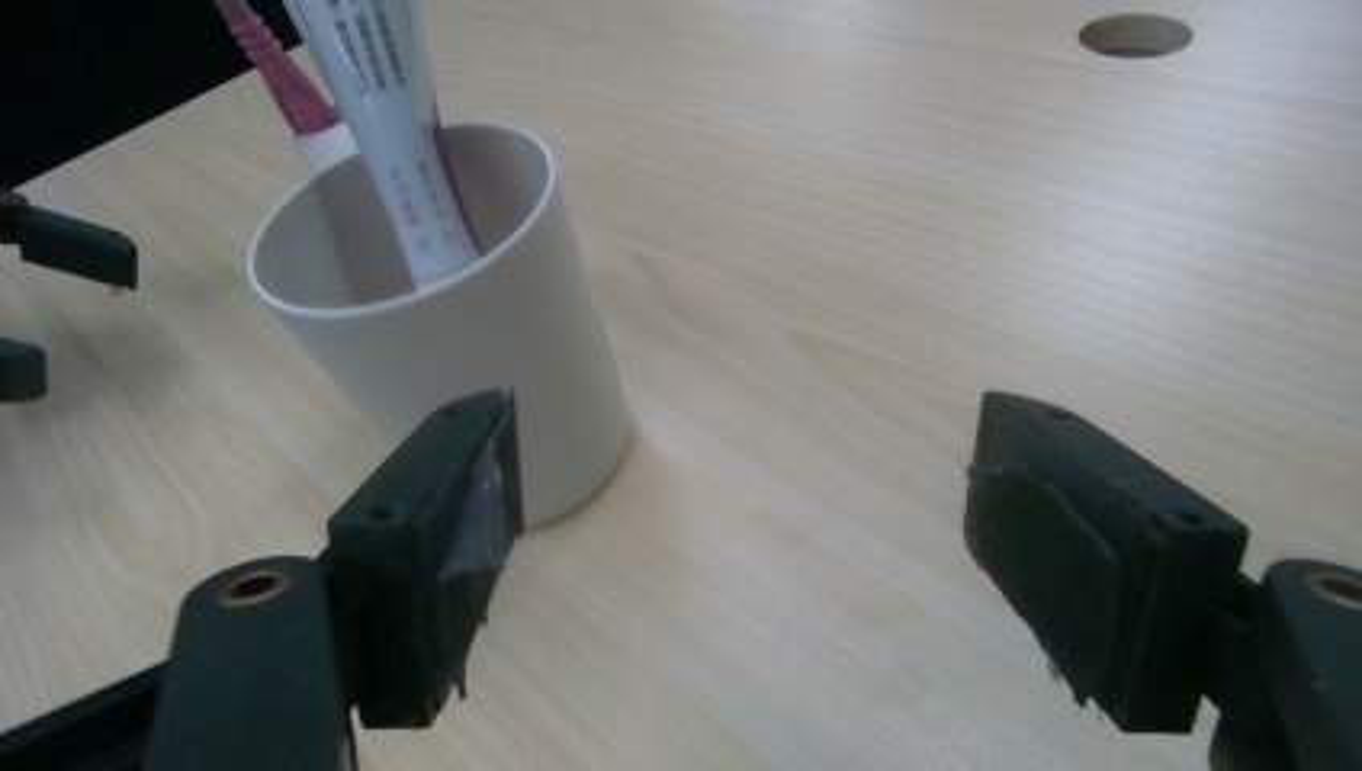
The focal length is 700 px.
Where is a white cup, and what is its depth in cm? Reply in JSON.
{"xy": [499, 329], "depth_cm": 15.6}
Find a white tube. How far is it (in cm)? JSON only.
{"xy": [361, 33], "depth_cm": 14.5}
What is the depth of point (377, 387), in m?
0.160
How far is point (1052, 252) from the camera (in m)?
0.258
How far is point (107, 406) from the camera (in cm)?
29.6
